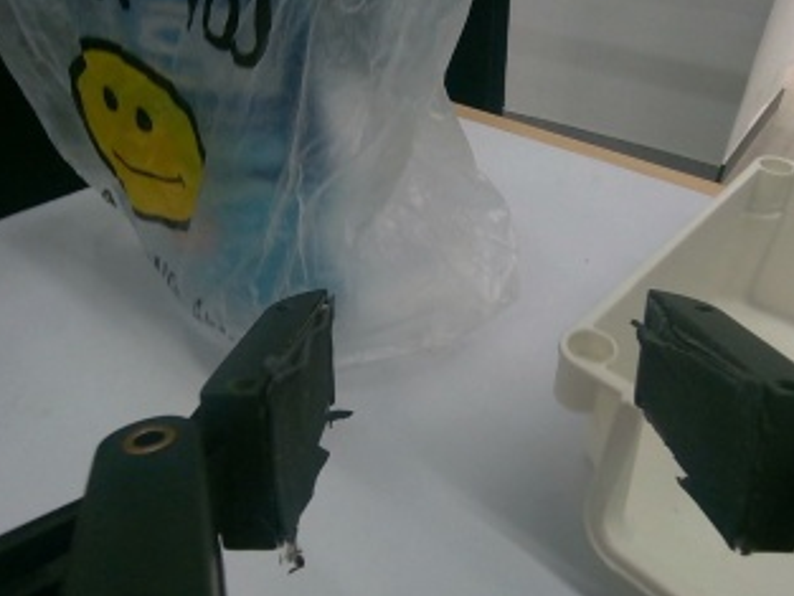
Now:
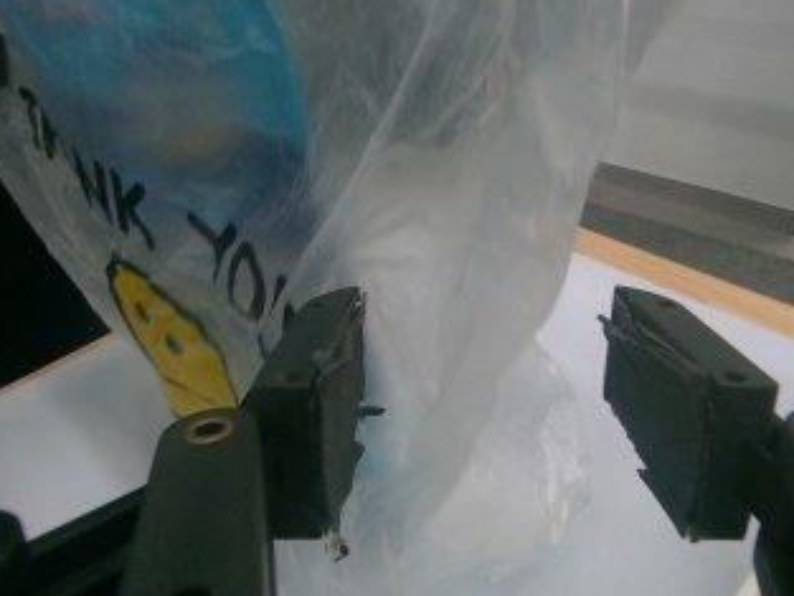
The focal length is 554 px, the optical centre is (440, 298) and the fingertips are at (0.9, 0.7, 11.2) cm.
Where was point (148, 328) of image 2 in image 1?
[115, 117]
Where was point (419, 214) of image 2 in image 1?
out of view
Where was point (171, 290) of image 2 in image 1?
[144, 54]
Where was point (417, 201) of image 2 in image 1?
out of view
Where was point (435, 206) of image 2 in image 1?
out of view
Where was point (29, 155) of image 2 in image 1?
out of view
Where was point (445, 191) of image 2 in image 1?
out of view
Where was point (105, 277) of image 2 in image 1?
[68, 82]
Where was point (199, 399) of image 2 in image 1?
[165, 183]
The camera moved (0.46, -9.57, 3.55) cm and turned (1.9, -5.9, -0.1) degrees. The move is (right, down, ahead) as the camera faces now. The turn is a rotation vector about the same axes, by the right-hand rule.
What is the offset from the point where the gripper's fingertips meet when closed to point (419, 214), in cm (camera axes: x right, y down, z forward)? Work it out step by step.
In image 1: out of view, so can't triangulate
Estimated depth ≈ 12.4 cm
Right of the camera = (x - centre x) · depth / focal length = (419 - 440) · 12.4 / 554 = -0.5 cm
Down from the camera = (y - centre y) · depth / focal length = (214 - 298) · 12.4 / 554 = -1.9 cm
Offset = (right, down, depth) - fingertips = (-0.5, -1.9, 12.4) - (0.9, 0.7, 11.2) = (-1.4, -2.6, 1.2) cm
Between the fingers? no
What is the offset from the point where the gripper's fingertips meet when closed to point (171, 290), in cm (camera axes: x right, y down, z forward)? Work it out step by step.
In image 1: (144, 54)
Lens distortion: small
With the camera's turn undone = (144, 54) rotated by (-1.9, 5.9, 0.1) degrees = (217, 86)
Parallax in y = 86 - 290 = -204 px
Pixels from centre = 86 - 298 = -212 px
Depth = (focal length · move down - pixels from centre · move ahead) / parallax = (554 · (-9.57) - (-212) · 3.55) / (-204) = (-5301.78 - (-752.6)) / (-204) = -4549.18 / (-204) = 22.3 cm
Right of the camera = (x - centre x) · depth / focal length = (171 - 440) · 22.3 / 554 = -10.8 cm
Down from the camera = (y - centre y) · depth / focal length = (290 - 298) · 22.3 / 554 = -0.3 cm
Offset = (right, down, depth) - fingertips = (-10.8, -0.3, 22.3) - (0.9, 0.7, 11.2) = (-11.7, -1.0, 11.1) cm
Between the fingers? no
